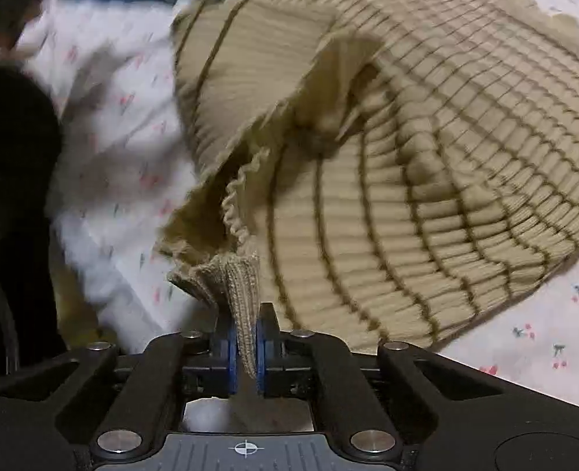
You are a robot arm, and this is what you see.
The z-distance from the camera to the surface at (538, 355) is 7.9 in.
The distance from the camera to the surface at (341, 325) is 7.9 in.
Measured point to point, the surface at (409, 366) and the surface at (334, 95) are 7.3 in apart.
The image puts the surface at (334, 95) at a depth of 9.3 in.
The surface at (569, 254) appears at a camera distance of 8.6 in.
